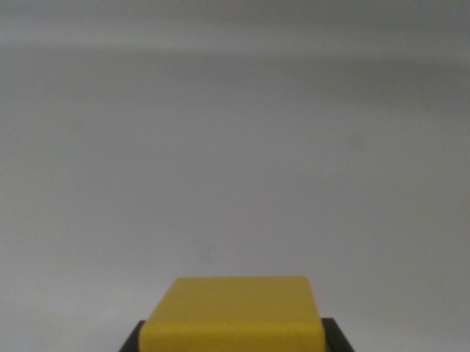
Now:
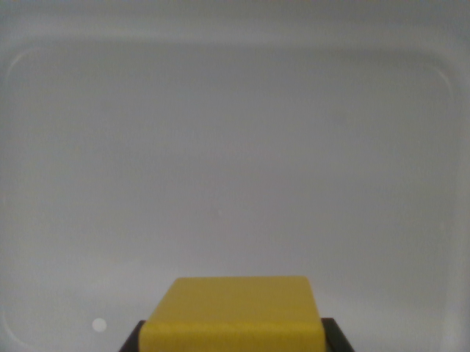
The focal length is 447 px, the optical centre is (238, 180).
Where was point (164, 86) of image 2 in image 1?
[147, 101]
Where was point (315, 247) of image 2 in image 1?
[326, 296]
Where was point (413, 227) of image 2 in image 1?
[446, 274]
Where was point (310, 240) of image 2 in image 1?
[320, 287]
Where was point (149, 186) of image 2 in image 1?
[128, 220]
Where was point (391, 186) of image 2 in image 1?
[418, 224]
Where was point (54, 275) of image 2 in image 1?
[16, 323]
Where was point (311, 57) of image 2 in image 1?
[323, 68]
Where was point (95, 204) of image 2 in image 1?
[64, 241]
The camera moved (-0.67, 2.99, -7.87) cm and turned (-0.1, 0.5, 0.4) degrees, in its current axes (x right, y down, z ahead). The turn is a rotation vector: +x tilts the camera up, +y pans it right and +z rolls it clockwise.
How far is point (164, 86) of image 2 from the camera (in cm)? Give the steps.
In image 1: (147, 101)
Lens distortion: small
Corrected for the turn = (147, 101) rotated by (0.1, -0.5, -0.4) degrees = (142, 101)
Parallax in x = 142 - 164 = -22 px
Pixels from centre = 142 - 238 = -96 px
Depth = (focal length * move right - pixels from centre * move ahead) / parallax = (447 * (-0.67) - (-96) * (-7.87)) / (-22) = (-299.49 - 755.52) / (-22) = -1055.01 / (-22) = 48.0 cm
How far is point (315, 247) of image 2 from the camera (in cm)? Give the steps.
In image 1: (326, 296)
Lens distortion: small
Corrected for the turn = (326, 296) rotated by (0.1, -0.5, -0.4) degrees = (323, 294)
Parallax in y = 294 - 247 = 47 px
Pixels from centre = 294 - 180 = 114 px
Depth = (focal length * move down - pixels from centre * move ahead) / parallax = (447 * 2.99 - 114 * (-7.87)) / 47 = (1336.53 - (-897.18)) / 47 = 2233.71 / 47 = 47.5 cm
